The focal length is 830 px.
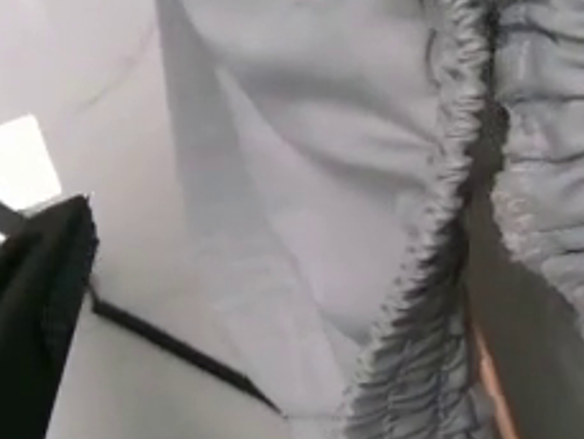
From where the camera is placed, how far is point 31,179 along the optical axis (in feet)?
4.118

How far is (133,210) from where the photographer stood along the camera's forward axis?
123.1 cm

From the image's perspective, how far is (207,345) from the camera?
113.5cm

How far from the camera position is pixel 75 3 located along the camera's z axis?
4.592ft

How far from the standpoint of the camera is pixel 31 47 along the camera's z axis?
136.4 cm

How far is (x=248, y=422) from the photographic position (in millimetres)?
1094
